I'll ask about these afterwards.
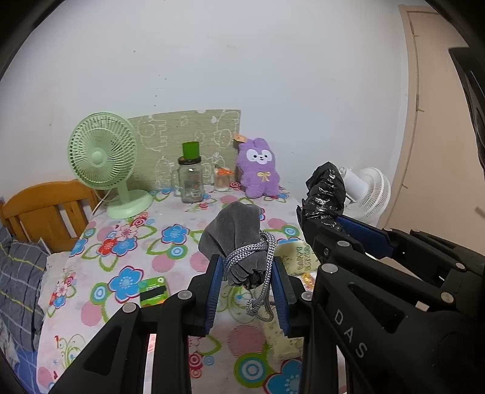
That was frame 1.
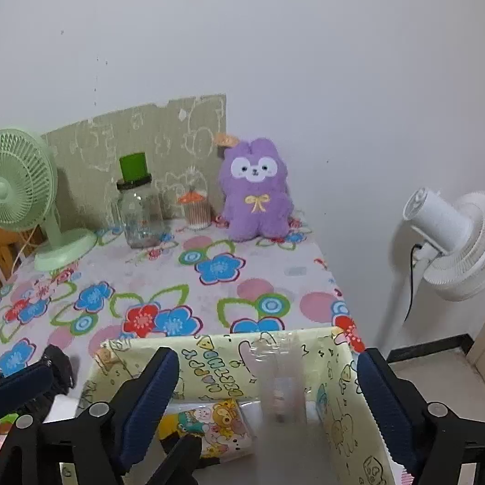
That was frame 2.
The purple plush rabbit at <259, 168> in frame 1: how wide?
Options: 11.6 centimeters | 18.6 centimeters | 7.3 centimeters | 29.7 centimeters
11.6 centimeters

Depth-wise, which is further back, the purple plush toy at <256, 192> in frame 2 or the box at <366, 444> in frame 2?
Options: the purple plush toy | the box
the purple plush toy

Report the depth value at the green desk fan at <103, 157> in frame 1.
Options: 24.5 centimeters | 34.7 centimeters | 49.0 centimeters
34.7 centimeters

